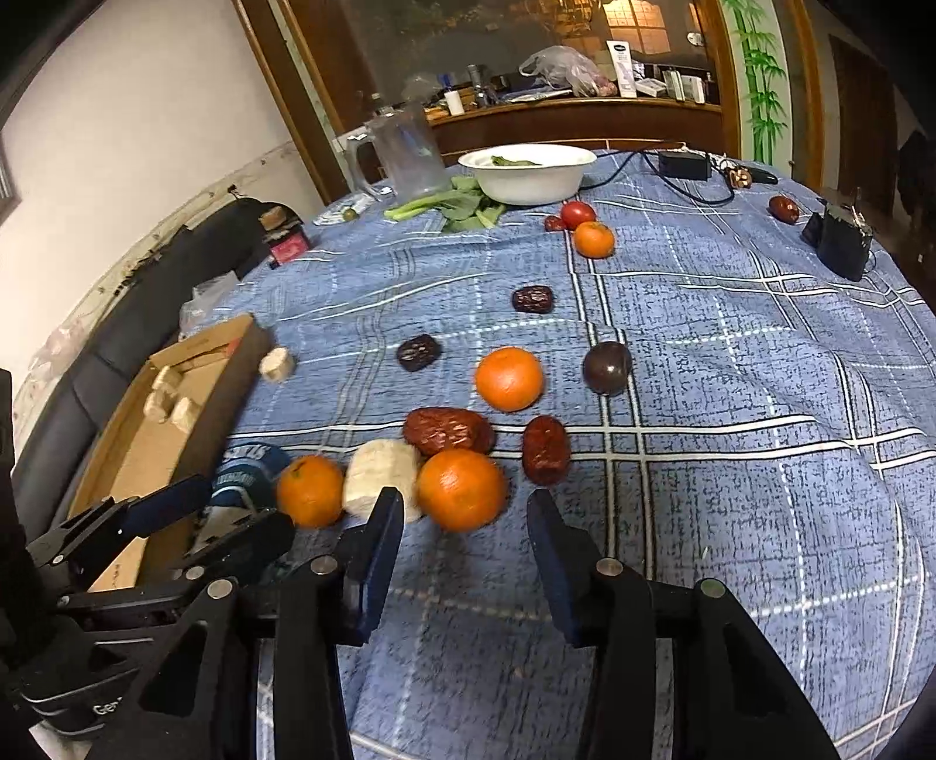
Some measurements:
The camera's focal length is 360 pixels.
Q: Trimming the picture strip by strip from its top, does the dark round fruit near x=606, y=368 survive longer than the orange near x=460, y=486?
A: no
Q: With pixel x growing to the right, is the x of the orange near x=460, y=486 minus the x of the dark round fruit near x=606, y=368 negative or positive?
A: negative
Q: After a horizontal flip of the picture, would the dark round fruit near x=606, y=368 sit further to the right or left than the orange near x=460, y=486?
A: left
